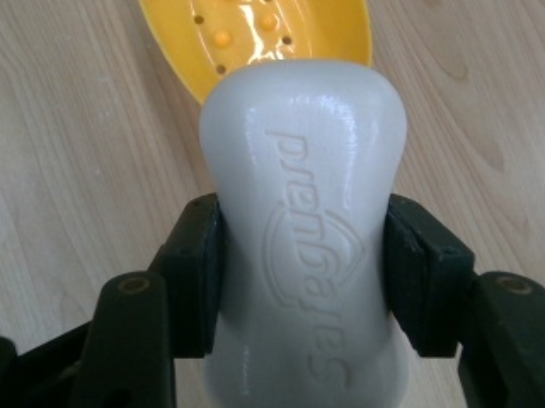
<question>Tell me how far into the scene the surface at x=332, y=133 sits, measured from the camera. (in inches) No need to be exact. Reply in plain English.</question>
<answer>In camera coordinates, the surface at x=332, y=133 has a depth of 3 inches.</answer>
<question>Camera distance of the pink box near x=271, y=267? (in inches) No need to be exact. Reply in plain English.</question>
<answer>The camera can't see the pink box from here.</answer>
